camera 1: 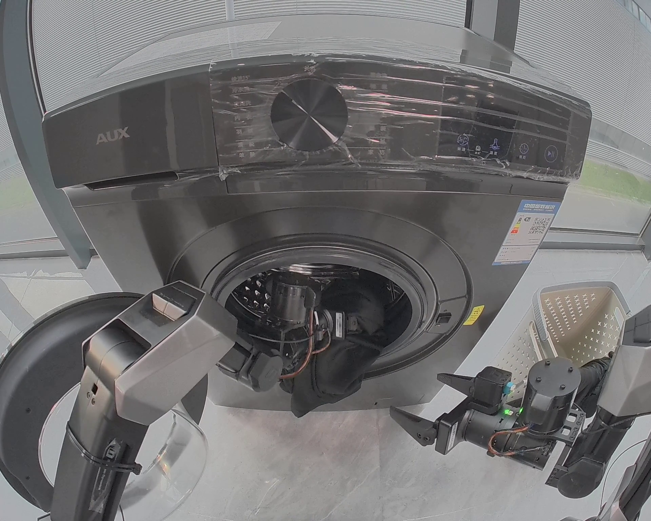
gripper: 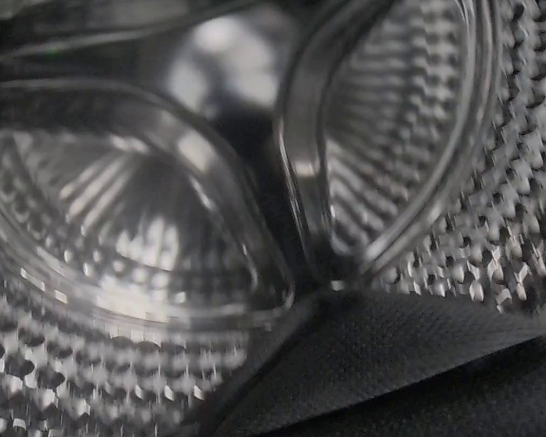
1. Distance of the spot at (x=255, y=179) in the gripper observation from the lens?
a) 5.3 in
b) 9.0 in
b
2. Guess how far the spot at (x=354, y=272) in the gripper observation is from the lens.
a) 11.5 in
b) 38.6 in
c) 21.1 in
a
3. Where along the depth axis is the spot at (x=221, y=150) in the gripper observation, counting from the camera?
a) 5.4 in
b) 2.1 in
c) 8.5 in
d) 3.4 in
c
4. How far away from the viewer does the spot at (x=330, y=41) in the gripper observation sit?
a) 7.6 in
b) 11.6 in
a
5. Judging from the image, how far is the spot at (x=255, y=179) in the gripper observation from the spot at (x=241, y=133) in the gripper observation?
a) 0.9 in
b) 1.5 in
b
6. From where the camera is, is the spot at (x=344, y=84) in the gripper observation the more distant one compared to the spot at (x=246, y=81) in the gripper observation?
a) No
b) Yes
b
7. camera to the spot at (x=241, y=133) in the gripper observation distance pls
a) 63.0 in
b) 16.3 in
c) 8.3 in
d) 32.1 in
c
